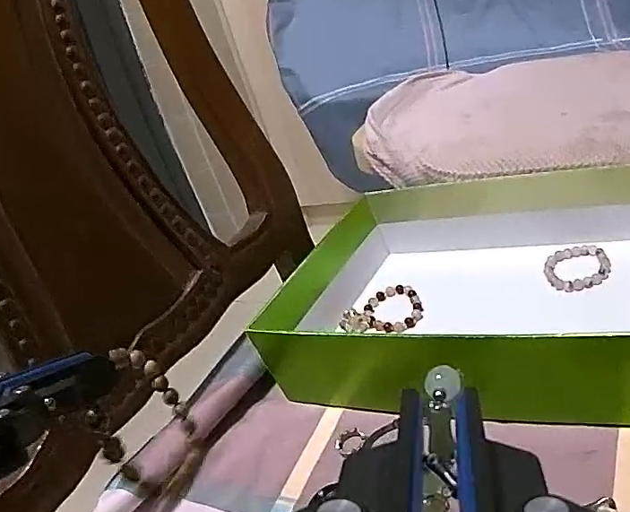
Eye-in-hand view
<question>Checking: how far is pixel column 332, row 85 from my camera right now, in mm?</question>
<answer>1080 mm</answer>
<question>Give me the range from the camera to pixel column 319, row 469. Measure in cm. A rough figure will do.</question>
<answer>35 cm</answer>
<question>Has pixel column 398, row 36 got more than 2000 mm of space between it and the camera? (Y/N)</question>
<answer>N</answer>
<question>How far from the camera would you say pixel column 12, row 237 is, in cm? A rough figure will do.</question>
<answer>33 cm</answer>
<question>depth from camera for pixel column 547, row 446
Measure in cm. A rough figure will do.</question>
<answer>29 cm</answer>
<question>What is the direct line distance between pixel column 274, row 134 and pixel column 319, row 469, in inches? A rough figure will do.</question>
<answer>51 in</answer>
